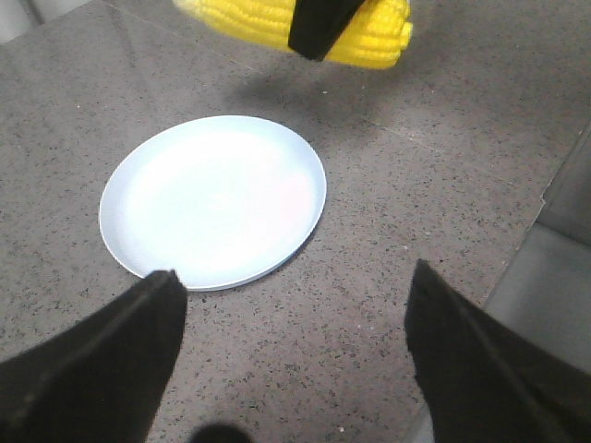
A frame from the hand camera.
The plate @ 213,197 vs the held corn @ 250,20: is the first one nearer the camera? Return a boolean. Answer: false
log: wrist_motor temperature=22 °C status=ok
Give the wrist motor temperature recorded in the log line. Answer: 22 °C
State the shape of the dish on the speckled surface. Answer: The dish is round and shallow.
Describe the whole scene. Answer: An empty white plate sits on a dark, speckled surface. Above it, at the top edge of the photo, a yellow object that looks like corn is crossed by a black gripper part. Blurry dark gripper parts show at the lower left and right, and a smooth grey area lies along the right side.
Is point 382,281 nearer the camera than point 3,112, or is it the reverse? Answer: point 382,281
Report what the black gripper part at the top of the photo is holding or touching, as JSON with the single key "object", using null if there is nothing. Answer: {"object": "yellow corn-like object"}
